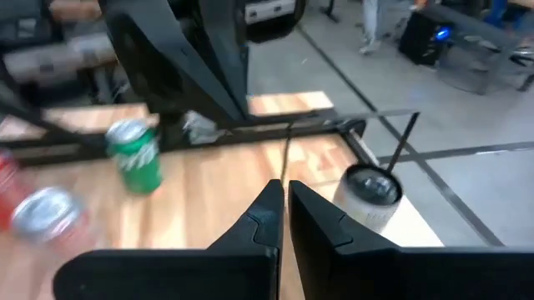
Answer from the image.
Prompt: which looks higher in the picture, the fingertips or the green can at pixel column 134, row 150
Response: The green can at pixel column 134, row 150

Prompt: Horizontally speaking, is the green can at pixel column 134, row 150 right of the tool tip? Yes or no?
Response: No

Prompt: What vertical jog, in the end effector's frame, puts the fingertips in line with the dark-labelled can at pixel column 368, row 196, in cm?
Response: 6.5 centimetres down

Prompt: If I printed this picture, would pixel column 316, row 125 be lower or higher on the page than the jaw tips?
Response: Higher

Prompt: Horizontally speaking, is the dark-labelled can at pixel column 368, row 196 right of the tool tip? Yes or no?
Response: Yes

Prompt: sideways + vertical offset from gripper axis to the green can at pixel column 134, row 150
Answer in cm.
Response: 20.7 centimetres left; 8.5 centimetres down

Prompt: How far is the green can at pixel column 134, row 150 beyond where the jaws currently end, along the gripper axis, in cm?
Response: 27.6 centimetres

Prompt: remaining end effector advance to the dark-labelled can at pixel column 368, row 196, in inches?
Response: 4.3 inches

